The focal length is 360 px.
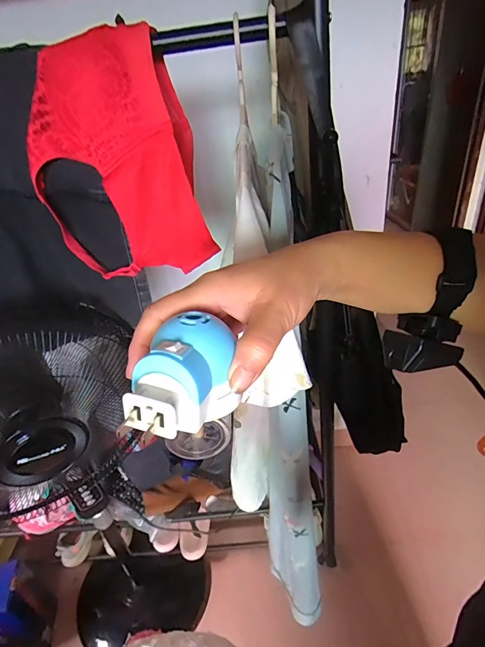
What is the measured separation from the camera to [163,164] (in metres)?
0.500

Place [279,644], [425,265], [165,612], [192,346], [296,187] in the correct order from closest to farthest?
[192,346]
[425,265]
[296,187]
[279,644]
[165,612]

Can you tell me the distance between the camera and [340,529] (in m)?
1.287

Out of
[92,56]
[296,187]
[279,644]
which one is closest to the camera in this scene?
[92,56]

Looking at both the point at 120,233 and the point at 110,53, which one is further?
the point at 120,233

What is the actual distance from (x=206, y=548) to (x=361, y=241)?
1.296 meters

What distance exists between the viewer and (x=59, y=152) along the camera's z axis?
494 millimetres

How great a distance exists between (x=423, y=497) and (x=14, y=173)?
149.2 centimetres

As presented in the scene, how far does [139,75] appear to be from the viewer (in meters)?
0.459

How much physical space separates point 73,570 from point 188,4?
1.648 metres

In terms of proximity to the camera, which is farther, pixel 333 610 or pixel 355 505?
pixel 355 505

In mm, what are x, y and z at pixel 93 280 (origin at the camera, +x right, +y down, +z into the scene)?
(-245, -72, 599)

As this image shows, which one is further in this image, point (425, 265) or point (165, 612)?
point (165, 612)

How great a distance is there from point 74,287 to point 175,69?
1.881ft

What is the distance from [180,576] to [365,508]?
2.275 feet

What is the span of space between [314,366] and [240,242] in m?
0.464

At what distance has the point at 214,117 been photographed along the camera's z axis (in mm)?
888

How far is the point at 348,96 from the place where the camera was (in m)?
1.215

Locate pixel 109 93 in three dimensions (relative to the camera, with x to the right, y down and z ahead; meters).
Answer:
(-0.167, -0.290, 0.458)

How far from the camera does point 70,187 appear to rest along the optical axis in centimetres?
51.8

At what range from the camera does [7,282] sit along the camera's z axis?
1.864 feet

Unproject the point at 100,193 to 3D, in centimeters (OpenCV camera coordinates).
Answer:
(-20.2, -18.5, 51.7)

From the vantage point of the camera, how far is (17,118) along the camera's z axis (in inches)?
19.18
